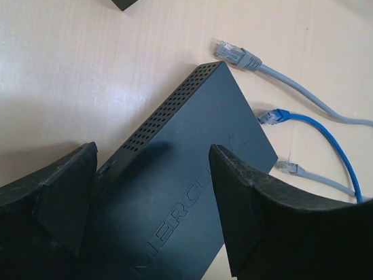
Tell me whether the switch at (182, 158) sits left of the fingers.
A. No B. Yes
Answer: A
